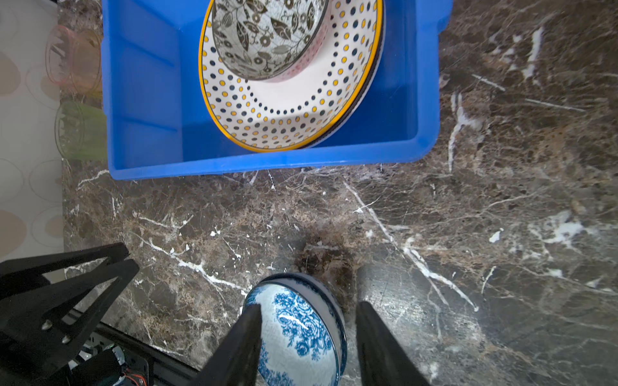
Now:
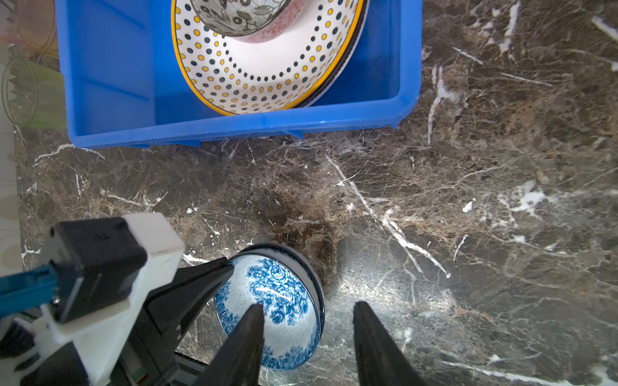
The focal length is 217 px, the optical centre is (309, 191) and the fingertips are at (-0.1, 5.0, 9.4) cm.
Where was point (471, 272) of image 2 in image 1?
[502, 306]
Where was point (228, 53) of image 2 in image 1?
[249, 89]
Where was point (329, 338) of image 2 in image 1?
[350, 368]
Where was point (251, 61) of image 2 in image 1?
[271, 95]
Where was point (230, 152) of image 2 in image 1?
[251, 178]
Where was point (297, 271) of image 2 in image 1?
[319, 308]
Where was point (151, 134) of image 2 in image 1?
[180, 170]
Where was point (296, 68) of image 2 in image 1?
[314, 101]
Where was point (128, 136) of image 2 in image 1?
[160, 171]
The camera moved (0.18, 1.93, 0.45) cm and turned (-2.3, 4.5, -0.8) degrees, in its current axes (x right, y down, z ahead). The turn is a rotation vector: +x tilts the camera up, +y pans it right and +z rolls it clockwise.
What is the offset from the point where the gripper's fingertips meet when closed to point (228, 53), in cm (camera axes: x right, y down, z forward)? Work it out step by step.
Match in image 1: (249, 89)
Lens distortion: small, but non-square pixels can throw off triangulation
Depth ≈ 24.5 cm
Right of the camera ≈ -9.2 cm
Down from the camera ≈ -14.6 cm
From the fingertips = (right, down, depth) - fingertips = (-9.2, -14.6, 24.5) - (-0.1, 5.0, 9.4) = (-9.1, -19.6, 15.1) cm
Would the fingertips close on that exact spot? no
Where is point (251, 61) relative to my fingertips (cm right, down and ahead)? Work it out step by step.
Match in image 1: (271, 95)
Lens distortion: small, but non-square pixels can throw off triangulation
Depth ≈ 23.5 cm
Right of the camera ≈ -6.3 cm
Down from the camera ≈ -13.2 cm
From the fingertips = (right, down, depth) - fingertips = (-6.3, -13.2, 23.5) - (-0.1, 5.0, 9.4) = (-6.2, -18.2, 14.1) cm
Would the fingertips close on that exact spot? no
